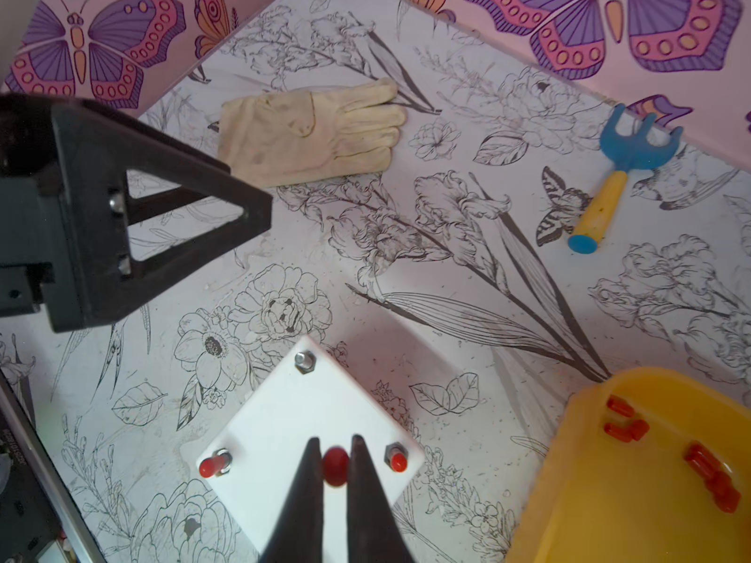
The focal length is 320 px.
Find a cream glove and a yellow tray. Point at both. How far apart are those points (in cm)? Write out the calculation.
Cream glove: at (300, 135), depth ≈ 41.2 cm
Yellow tray: at (622, 503), depth ≈ 26.3 cm
Difference across the image ≈ 44.6 cm
Depth difference = 41.2 - 26.3 = 14.9 cm
Total distance = √(difference across the image² + depth difference²) = √(44.6² + 14.9²) = 47.0 cm
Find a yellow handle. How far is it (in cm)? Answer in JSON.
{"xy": [593, 224], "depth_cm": 31.7}
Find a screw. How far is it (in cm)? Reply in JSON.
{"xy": [306, 360], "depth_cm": 21.8}
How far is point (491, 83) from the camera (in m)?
0.418
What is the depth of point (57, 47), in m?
0.408
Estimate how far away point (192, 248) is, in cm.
12.9
